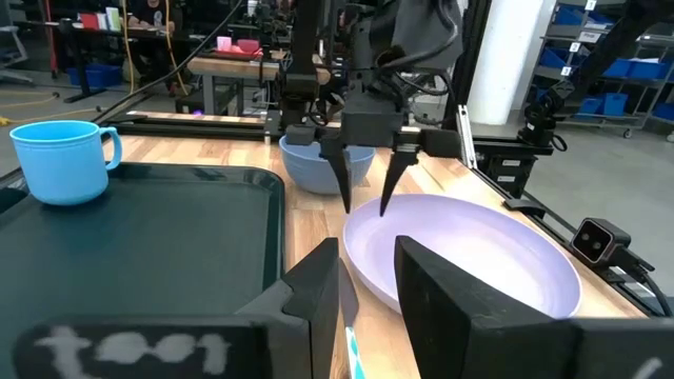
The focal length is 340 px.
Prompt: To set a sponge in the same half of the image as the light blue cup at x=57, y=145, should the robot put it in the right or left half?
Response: left

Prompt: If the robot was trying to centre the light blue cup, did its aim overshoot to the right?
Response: yes

